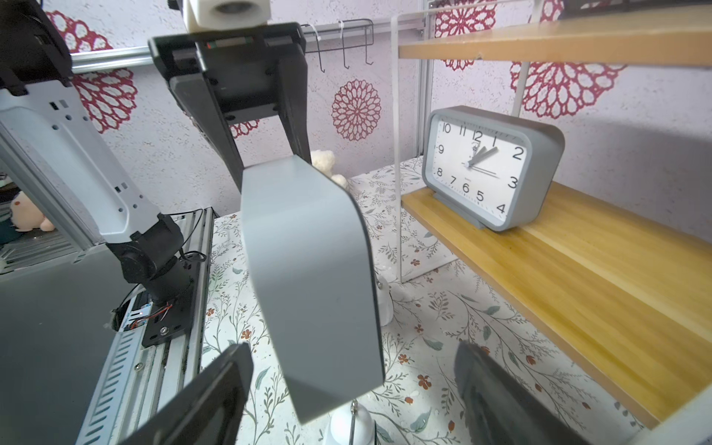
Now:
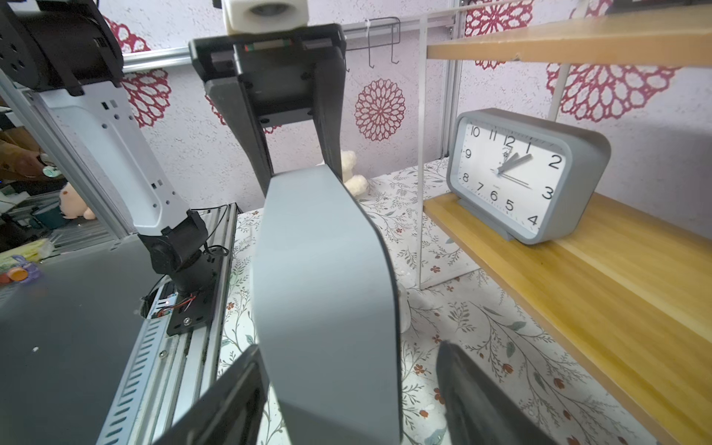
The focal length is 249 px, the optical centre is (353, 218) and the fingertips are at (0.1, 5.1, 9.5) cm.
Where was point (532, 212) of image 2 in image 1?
[500, 201]
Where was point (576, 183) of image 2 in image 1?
[536, 172]
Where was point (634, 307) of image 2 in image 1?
[590, 281]
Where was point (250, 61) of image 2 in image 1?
[213, 58]
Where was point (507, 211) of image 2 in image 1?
[478, 202]
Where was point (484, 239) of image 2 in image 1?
[458, 229]
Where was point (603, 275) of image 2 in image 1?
[564, 255]
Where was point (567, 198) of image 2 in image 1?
[529, 186]
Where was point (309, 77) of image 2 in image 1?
[272, 73]
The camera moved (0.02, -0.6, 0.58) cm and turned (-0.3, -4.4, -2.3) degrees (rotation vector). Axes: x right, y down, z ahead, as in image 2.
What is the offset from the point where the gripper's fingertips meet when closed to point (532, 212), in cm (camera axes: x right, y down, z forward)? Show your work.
Same point in image 1: (500, 201)
Lens distortion: small
Without the rotation = (500, 201) rotated by (0.3, 4.4, 2.3) degrees = (528, 205)
Disparity in y = 205 - 212 = -7 px, too small to triangulate
Estimated depth ~ 24.1 cm
Right of the camera = (x - centre x) * depth / focal length = (532 - 353) * 24.1 / 249 = 17.3 cm
Down from the camera = (y - centre y) * depth / focal length = (212 - 218) * 24.1 / 249 = -0.6 cm
From the fingertips = (right, down, depth) - fingertips = (17.3, -0.6, 24.1) - (0.1, 5.1, 9.5) = (17.2, -5.7, 14.6) cm
Between the fingers? no
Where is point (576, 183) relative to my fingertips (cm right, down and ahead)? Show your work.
Same point in image 1: (536, 172)
Lens distortion: small
Without the rotation = (536, 172) rotated by (0.3, 4.4, 2.3) degrees = (569, 176)
Disparity in x = 569 - 576 = -7 px, too small to triangulate
Estimated depth ~ 20.5 cm
Right of the camera ~ 18.4 cm
Down from the camera ~ -2.6 cm
From the fingertips = (right, down, depth) - fingertips = (18.4, -2.6, 20.5) - (0.1, 5.1, 9.5) = (18.3, -7.7, 11.0) cm
Between the fingers? no
